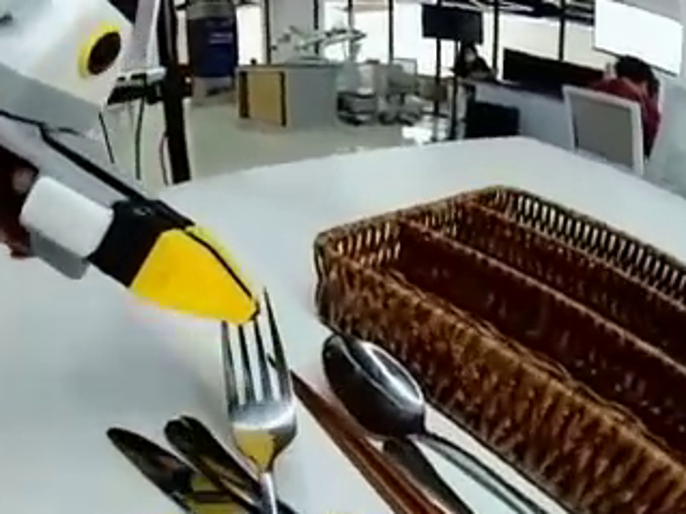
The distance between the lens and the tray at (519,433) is 7.4 in.
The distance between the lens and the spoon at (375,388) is 8.3 in.
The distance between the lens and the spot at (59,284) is 12.7 in.
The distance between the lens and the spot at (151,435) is 7.6 in.
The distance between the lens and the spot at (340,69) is 192.3 in.
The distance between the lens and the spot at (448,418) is 8.7 in.
